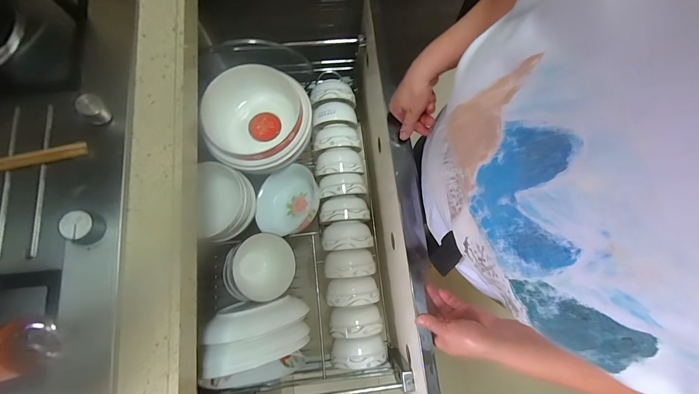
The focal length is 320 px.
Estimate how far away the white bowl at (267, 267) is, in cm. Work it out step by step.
Endpoints: (263, 232), (263, 302)
True size ≈ 13.2 cm
Size in the image = 302 - 232 = 70 px
Distance from the camera = focal length · true size / size in the image = 320 · 13.2 / 70 = 60.3 cm
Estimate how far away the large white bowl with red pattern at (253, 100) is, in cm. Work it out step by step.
Endpoints: (199, 110), (310, 110)
True size ≈ 23.2 cm
Size in the image = 310 - 199 = 111 px
Distance from the camera = focal length · true size / size in the image = 320 · 23.2 / 111 = 66.9 cm
